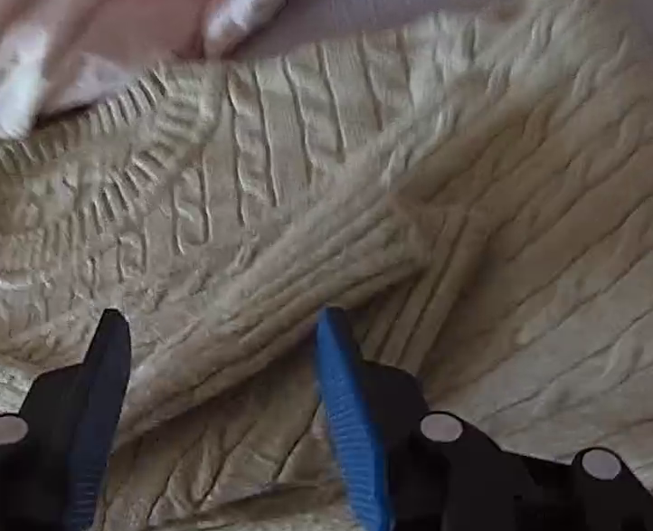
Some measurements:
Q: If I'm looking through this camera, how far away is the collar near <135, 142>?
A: 23.6 cm
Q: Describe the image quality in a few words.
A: Slightly soft, with dim, muted lighting.
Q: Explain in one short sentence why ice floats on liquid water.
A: Ice floats because water expands as it freezes, making ice less dense than liquid water.
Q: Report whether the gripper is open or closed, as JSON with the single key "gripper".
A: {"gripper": "open"}
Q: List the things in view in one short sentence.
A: A beige cable-knit sweater, some pale pinkish material at the top left, and two black and blue gripper fingers are in view.
